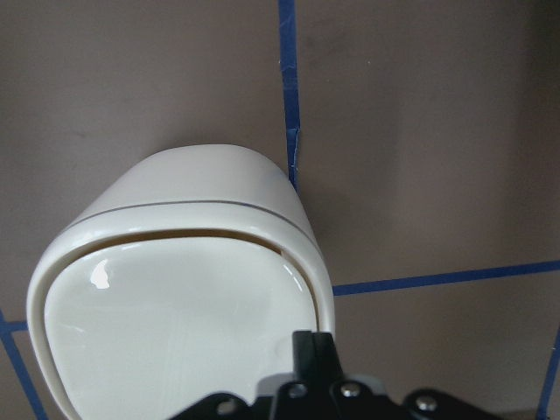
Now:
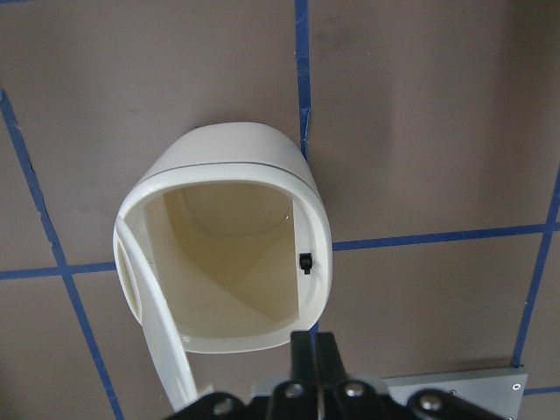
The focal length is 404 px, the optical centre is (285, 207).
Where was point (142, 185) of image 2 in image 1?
[69, 232]
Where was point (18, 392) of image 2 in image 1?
out of view
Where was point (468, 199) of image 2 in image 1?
[486, 233]
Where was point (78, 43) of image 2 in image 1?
[8, 50]
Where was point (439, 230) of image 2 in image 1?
[452, 269]
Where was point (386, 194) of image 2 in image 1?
[390, 229]
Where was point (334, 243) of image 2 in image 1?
[333, 288]
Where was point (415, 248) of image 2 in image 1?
[424, 290]
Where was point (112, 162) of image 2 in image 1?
[56, 196]
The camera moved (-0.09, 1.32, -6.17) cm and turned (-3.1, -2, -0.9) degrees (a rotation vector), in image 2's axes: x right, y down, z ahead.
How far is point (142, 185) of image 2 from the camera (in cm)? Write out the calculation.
Match in image 1: (69, 232)
Lens distortion: small
Corrected for the turn = (69, 232) rotated by (3.1, 2, 0.9) degrees = (87, 207)
Parallax in x = 87 - 142 = -55 px
Pixels from centre = 87 - 285 = -198 px
Depth = (focal length * move right - pixels from centre * move ahead) / parallax = (404 * (-0.09) - (-198) * (-6.17)) / (-55) = (-36.36 - 1221.66) / (-55) = -1258.02 / (-55) = 22.9 cm
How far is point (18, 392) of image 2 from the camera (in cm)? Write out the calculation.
Match in image 1: out of view, so can't triangulate
Depth ~ 46.7 cm
